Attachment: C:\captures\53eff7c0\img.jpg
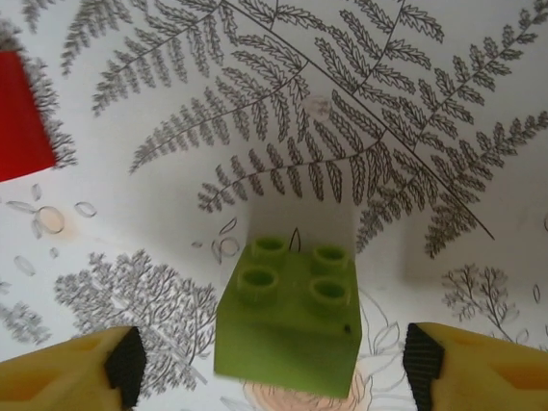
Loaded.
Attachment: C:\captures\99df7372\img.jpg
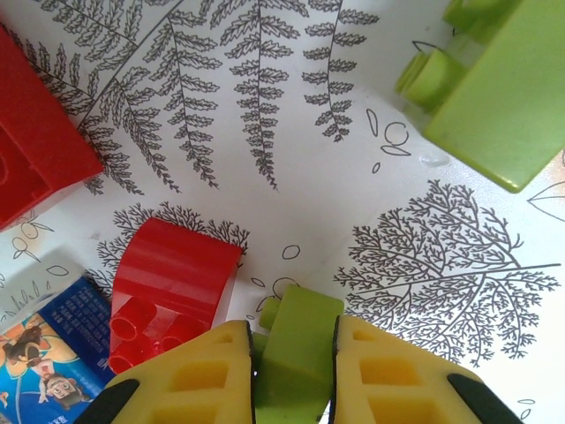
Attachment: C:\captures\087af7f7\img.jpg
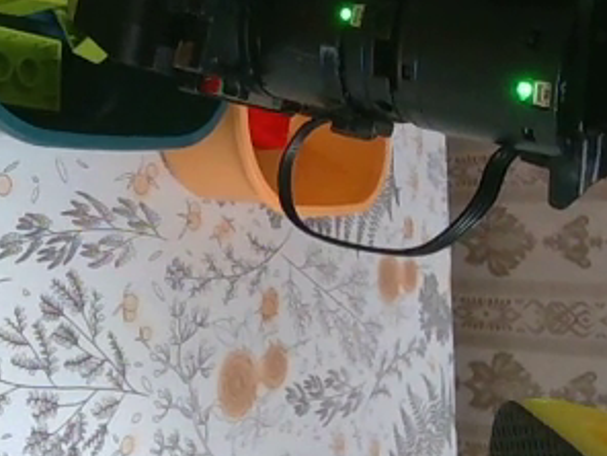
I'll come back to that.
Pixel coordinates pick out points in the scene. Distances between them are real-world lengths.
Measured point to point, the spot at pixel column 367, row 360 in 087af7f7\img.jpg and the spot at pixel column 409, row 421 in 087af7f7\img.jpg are 9.1 centimetres apart.
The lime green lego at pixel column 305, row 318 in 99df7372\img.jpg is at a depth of 9.8 centimetres.
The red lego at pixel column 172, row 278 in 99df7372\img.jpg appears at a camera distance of 9.9 centimetres.
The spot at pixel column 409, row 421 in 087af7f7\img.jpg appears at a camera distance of 68.7 centimetres.
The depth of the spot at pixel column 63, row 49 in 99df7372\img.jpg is 9.5 centimetres.
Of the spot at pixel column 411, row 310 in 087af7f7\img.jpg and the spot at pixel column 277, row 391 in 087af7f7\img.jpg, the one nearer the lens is the spot at pixel column 277, row 391 in 087af7f7\img.jpg.
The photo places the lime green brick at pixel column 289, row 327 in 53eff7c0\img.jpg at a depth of 7.9 centimetres.
